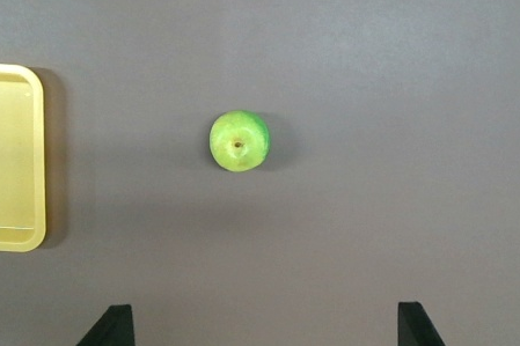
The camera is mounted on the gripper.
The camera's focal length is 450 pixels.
[request] In the end effector frame, what up/down move lines me up with the apple located at [239, 141]? Use millimeters.
[reply] up 21
[request] What forward distance along the gripper's axis separates the fingertips from the apple located at [239, 141]? Use millimeters. Digits only.
[reply] 416
[request] left or right for the apple located at [239, 141]
[reply] left
